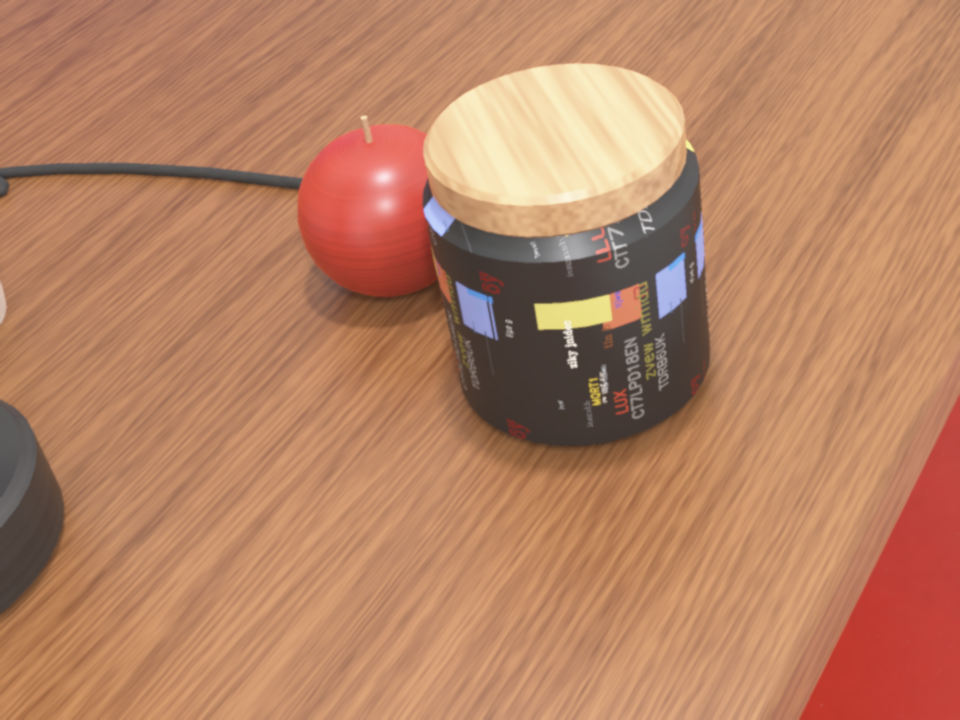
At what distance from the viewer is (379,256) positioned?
1.695ft

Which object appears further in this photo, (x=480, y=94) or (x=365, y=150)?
(x=365, y=150)

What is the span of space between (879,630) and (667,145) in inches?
33.77

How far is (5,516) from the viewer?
1.447ft

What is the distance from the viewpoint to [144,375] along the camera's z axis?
0.54 m

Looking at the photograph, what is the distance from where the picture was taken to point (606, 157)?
418 millimetres

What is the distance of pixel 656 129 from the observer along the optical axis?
0.43m

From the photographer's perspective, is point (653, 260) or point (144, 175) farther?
point (144, 175)

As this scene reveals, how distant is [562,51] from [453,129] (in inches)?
10.25

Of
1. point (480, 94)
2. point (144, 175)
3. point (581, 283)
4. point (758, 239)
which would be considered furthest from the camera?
point (144, 175)

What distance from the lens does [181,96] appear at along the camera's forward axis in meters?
0.71

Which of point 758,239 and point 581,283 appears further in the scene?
point 758,239

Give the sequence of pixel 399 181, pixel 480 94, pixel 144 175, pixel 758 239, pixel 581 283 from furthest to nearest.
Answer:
pixel 144 175 → pixel 758 239 → pixel 399 181 → pixel 480 94 → pixel 581 283

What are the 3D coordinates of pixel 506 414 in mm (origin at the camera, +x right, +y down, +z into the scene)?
(9, 18, 467)

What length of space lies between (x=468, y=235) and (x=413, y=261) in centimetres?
9.5

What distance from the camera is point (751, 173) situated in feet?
1.91

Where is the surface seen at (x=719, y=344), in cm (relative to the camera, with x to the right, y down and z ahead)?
(8.6, -0.6, 50.2)

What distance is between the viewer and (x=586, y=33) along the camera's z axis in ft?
2.29

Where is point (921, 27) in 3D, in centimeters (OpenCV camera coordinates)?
(20.6, -15.5, 65.3)

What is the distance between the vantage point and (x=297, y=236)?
597mm

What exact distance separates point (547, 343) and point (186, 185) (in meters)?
0.27

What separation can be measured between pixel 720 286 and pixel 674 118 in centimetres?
11.2

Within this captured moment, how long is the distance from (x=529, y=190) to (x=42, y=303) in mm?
266
